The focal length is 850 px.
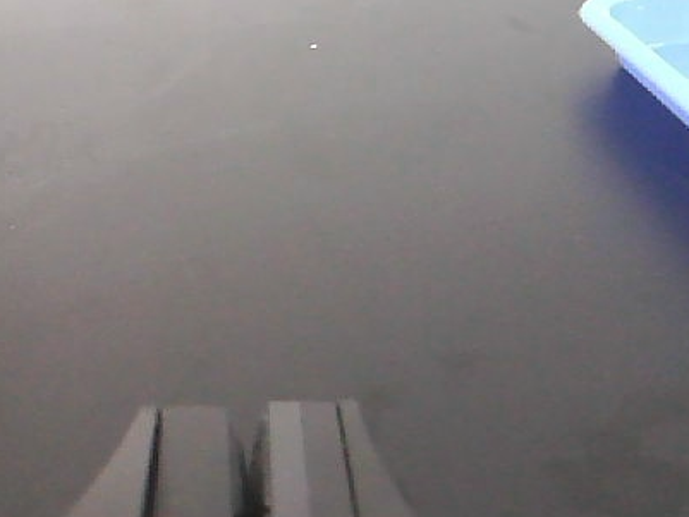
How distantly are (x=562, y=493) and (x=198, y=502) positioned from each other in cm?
18.4

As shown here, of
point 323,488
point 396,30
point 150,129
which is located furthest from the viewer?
point 396,30

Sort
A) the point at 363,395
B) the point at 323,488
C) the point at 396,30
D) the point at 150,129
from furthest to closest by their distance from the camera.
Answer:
the point at 396,30 > the point at 150,129 > the point at 363,395 > the point at 323,488

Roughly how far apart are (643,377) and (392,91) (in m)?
0.230

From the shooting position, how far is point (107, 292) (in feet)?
1.131

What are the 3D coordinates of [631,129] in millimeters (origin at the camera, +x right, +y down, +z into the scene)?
(131, -60, 410)

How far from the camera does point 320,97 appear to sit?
1.542 ft

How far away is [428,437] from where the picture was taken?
27.3 cm

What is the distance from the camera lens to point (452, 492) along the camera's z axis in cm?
25.6

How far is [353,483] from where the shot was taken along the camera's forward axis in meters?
0.094

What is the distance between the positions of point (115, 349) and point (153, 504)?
0.235 metres

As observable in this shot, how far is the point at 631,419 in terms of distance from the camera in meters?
0.275

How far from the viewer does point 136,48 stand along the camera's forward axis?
1.806ft

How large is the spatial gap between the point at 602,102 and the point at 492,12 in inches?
5.26

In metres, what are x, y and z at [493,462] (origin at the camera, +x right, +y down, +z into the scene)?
(0.044, 0.061, 0.263)

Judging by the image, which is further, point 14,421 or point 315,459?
point 14,421

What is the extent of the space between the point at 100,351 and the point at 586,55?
31.1 cm

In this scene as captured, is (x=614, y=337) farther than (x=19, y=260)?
No

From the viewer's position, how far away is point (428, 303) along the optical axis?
325 millimetres

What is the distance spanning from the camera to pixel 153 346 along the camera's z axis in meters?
0.317

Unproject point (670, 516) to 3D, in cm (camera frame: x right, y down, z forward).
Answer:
(8.8, 7.0, 24.6)

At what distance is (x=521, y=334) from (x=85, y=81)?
33.3 centimetres

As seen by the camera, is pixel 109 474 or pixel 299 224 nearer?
pixel 109 474
